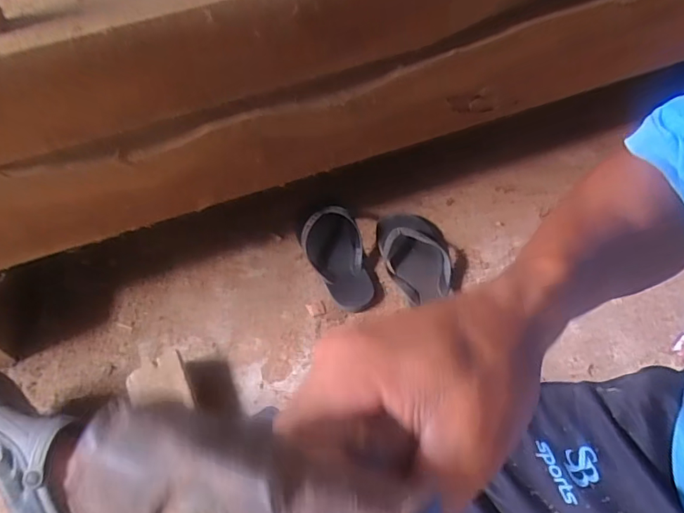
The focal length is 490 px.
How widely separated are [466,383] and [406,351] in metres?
0.02

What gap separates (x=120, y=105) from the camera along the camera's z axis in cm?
65.3

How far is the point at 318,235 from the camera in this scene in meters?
0.86

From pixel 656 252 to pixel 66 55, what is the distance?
60.3cm

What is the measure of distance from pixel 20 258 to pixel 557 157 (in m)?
0.96

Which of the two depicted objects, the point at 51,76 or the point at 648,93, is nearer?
the point at 51,76

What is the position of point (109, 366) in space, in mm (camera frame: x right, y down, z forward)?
(-372, 176, 789)

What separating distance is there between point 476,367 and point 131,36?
566mm

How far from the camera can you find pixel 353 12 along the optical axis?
67.6 centimetres

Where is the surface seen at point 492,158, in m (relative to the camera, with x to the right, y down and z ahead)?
(0.288, -0.187, 0.949)

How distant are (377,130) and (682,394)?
20.85 inches

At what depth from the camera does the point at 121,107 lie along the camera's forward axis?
656mm

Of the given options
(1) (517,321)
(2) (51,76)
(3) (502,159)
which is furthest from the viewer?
(3) (502,159)

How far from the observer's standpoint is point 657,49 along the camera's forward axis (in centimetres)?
87.6

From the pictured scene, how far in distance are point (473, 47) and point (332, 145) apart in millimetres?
254

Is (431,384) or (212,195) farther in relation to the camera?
(212,195)

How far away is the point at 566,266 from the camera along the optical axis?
0.23 metres

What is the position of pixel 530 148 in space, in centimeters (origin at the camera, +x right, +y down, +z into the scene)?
(36.7, -21.0, 96.7)

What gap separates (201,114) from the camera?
2.247ft

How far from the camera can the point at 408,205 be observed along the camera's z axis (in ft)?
3.14

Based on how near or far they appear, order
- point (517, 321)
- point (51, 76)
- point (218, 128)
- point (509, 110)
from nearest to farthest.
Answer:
1. point (517, 321)
2. point (51, 76)
3. point (218, 128)
4. point (509, 110)

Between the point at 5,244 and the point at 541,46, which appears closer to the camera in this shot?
the point at 5,244

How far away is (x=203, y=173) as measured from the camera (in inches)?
29.01
